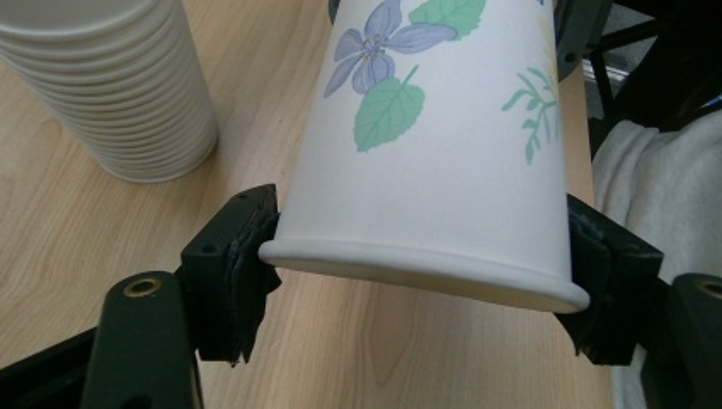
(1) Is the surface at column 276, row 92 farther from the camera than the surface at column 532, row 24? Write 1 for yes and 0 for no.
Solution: 1
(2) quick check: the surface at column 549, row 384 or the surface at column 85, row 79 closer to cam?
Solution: Pretty sure it's the surface at column 85, row 79.
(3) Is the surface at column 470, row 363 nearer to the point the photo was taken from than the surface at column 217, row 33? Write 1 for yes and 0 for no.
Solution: 1
